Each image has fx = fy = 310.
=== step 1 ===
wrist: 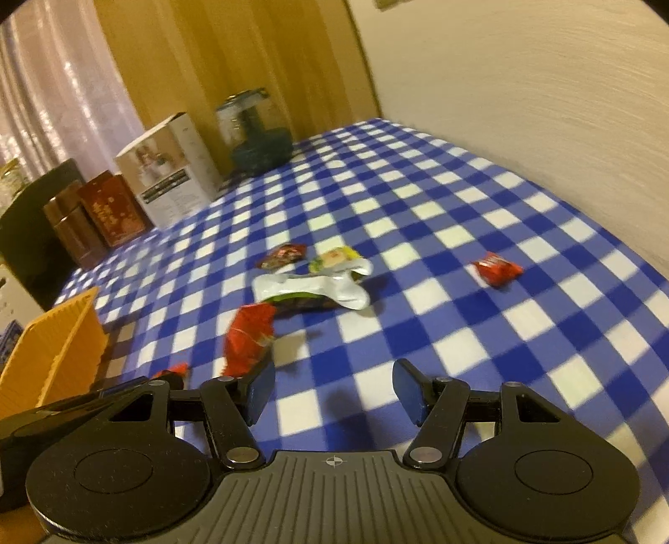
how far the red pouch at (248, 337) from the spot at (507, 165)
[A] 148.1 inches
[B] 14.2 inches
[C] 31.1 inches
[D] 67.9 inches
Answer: [B]
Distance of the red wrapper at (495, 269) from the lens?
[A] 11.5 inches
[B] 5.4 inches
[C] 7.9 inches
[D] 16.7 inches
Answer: [C]
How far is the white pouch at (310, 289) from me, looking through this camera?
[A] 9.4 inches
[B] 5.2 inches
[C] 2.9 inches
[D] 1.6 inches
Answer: [A]
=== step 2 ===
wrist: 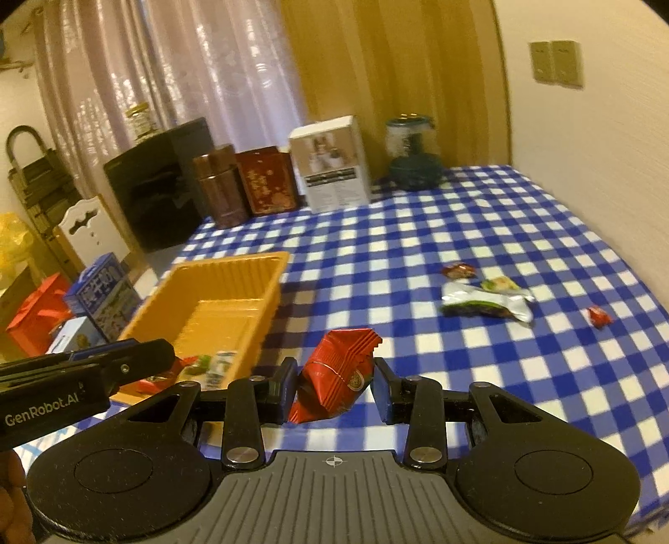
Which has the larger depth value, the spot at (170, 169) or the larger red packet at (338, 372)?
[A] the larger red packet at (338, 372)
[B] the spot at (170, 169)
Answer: [B]
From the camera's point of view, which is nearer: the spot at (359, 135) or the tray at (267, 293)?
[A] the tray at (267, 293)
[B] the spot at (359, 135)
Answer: [A]
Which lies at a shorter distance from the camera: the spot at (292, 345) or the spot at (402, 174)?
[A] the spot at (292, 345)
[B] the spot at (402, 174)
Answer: [A]
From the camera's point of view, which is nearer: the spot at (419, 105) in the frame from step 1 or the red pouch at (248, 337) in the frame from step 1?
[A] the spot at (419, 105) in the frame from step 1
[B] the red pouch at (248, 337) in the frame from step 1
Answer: [B]
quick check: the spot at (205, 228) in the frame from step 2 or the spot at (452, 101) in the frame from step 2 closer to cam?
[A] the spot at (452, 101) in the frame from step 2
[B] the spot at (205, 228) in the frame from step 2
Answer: [A]
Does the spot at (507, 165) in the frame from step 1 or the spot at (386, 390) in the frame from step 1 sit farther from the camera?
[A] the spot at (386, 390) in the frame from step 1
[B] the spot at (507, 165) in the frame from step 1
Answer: [B]
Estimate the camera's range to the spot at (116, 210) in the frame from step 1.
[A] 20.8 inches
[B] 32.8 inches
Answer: [A]
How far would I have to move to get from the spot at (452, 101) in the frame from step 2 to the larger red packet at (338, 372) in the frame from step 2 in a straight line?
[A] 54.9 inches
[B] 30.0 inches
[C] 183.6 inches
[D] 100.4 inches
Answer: [B]
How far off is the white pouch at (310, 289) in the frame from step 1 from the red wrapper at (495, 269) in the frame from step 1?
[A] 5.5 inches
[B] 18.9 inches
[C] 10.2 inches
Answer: [A]
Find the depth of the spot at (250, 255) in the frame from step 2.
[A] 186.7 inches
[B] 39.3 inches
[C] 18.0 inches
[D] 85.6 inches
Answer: [C]
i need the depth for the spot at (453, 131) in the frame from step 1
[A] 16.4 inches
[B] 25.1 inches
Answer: [A]
